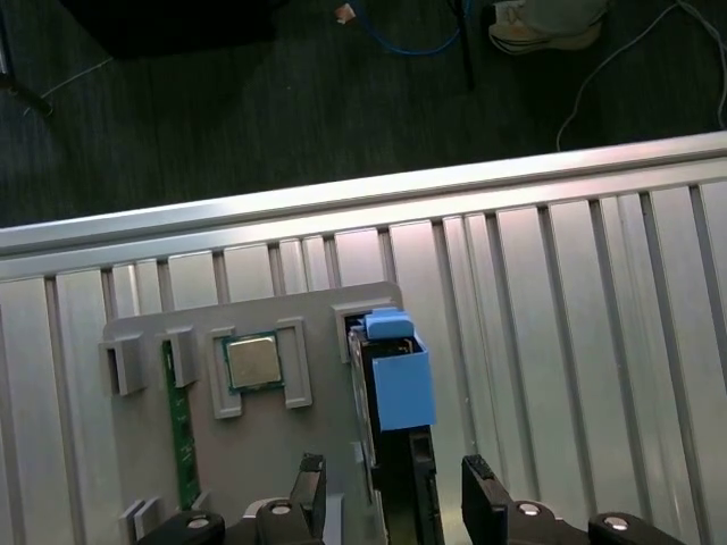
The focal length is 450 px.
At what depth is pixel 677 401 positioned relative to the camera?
32.7cm

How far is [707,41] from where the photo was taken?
1.206 meters

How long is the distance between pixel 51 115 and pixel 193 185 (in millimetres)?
409

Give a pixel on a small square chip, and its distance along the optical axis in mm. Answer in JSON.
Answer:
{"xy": [252, 363], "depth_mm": 294}

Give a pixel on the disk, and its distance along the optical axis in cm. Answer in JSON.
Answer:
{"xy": [397, 387], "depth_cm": 16.2}

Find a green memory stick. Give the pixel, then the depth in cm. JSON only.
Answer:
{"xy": [180, 436], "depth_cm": 28.4}

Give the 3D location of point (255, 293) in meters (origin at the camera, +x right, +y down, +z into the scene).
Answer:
(-0.076, 0.011, 0.315)

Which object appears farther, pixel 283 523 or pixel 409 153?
pixel 409 153

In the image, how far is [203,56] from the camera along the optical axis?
3.767 feet

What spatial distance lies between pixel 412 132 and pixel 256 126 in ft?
1.317

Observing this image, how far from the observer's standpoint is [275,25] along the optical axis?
115.6cm

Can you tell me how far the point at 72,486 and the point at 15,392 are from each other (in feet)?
0.248

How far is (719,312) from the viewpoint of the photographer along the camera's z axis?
33.1 cm

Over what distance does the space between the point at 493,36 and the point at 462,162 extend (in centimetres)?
34.4

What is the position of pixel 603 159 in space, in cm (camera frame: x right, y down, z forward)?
(17.9, -8.8, 33.1)

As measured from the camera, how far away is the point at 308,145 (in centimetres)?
114.5

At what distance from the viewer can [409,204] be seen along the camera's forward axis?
326mm

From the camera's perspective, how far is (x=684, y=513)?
32.2 centimetres

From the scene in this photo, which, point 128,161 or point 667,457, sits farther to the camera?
point 128,161
